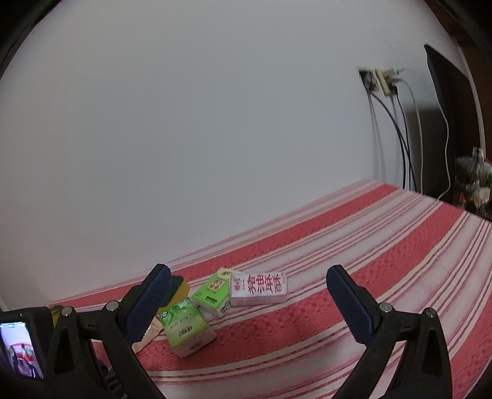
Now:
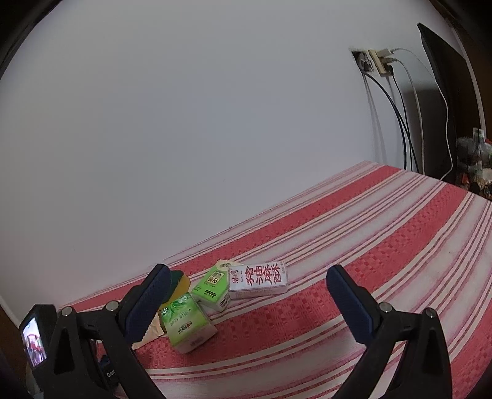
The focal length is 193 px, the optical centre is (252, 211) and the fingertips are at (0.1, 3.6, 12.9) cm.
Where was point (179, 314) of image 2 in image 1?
[179, 318]
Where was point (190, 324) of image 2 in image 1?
[190, 328]
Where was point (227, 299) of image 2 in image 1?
[227, 306]
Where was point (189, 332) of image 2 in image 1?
[189, 336]
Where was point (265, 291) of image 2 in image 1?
[265, 299]
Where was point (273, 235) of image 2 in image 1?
[273, 246]
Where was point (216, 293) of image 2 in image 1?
[216, 300]
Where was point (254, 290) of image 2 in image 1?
[255, 298]
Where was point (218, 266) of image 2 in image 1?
[219, 274]
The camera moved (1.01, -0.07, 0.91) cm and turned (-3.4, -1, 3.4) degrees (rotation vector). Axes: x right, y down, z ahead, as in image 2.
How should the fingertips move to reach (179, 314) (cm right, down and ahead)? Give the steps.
Same point in image 1: (179, 318)
Lens distortion: too large to triangulate
Estimated depth ~ 18.8 cm
Right of the camera ~ -8.5 cm
Down from the camera ~ 11.8 cm
From the fingertips = (right, down, depth) - fingertips = (-8.5, 11.8, 18.8) - (0.1, 3.6, 12.9) = (-8.6, 8.2, 5.9) cm
Between the fingers? no
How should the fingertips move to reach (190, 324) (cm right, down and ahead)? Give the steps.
Same point in image 1: (190, 328)
Lens distortion: too large to triangulate
Estimated depth ~ 17.2 cm
Right of the camera ~ -6.6 cm
Down from the camera ~ 12.0 cm
From the fingertips = (right, down, depth) - fingertips = (-6.6, 12.0, 17.2) - (0.1, 3.6, 12.9) = (-6.7, 8.4, 4.3) cm
Between the fingers? no
